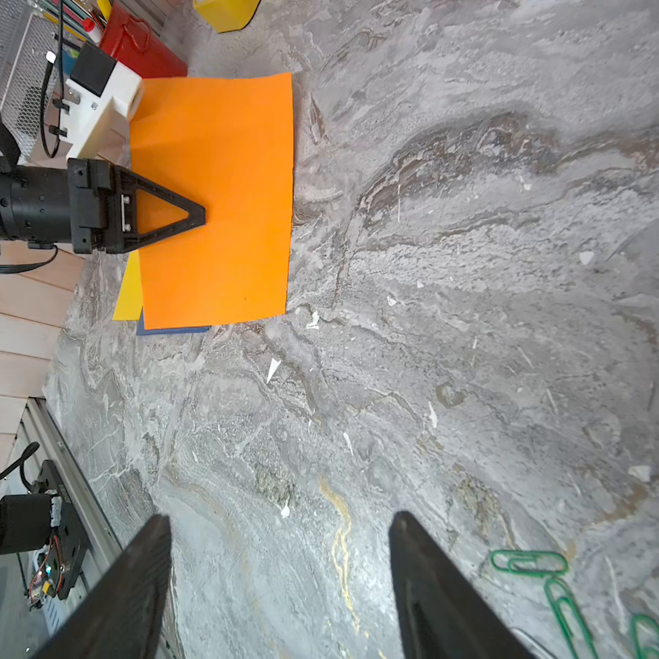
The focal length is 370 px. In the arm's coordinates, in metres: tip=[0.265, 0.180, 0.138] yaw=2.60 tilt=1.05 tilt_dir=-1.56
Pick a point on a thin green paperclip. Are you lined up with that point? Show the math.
Thin green paperclip: pixel (642, 619)
Going straight down, the gripper lands at: (457, 508)
Error right in the image ≈ 0.059 m
Error up in the image ≈ -0.031 m
Image right, in the arm's axes = (cos(yaw), sin(yaw)) = (cos(2.60), sin(2.60)) = (-0.857, 0.516)
Image up, in the arm's axes = (-sin(yaw), cos(yaw)) = (-0.516, -0.857)
Move = error right × image right + error up × image up = 0.059 × (-0.857, 0.516) + (-0.031) × (-0.516, -0.857) = (-0.035, 0.057) m
Target = tip + move = (0.265, 0.180) + (-0.035, 0.057) = (0.230, 0.237) m
Length of the move = √((-0.035)² + 0.057²) = 0.067 m
Lined up (within 0.02 m)? 0.067 ≥ 0.02, so no
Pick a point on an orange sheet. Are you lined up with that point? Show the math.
Orange sheet: pixel (210, 138)
Going straight down, the gripper lands at: (457, 508)
Error right in the image ≈ -0.150 m
Error up in the image ≈ 0.279 m
Image right, in the arm's axes = (cos(yaw), sin(yaw)) = (cos(2.60), sin(2.60)) = (-0.857, 0.516)
Image up, in the arm's axes = (-sin(yaw), cos(yaw)) = (-0.516, -0.857)
Move = error right × image right + error up × image up = -0.150 × (-0.857, 0.516) + 0.279 × (-0.516, -0.857) = (-0.015, -0.317) m
Target = tip + move = (0.265, 0.180) + (-0.015, -0.317) = (0.250, -0.137) m
Length of the move = √((-0.015)² + (-0.317)²) = 0.317 m
Lined up (within 0.02 m)? 0.317 ≥ 0.02, so no
